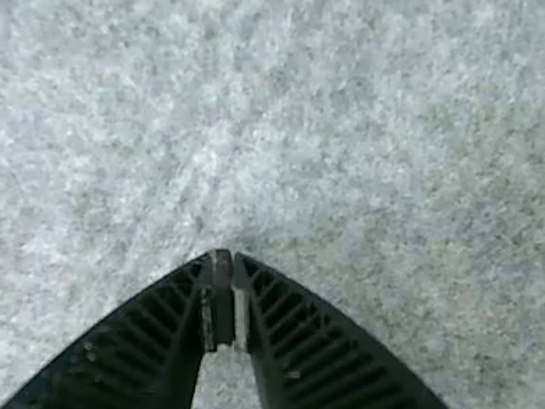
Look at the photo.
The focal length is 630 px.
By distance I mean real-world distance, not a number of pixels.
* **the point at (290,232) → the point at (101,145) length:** 41 mm.
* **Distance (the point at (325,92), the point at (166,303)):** 49 mm.
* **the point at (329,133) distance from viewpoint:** 122 mm.
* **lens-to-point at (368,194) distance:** 125 mm.
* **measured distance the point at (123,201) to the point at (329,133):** 43 mm.
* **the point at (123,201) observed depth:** 126 mm.
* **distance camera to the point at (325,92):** 121 mm.
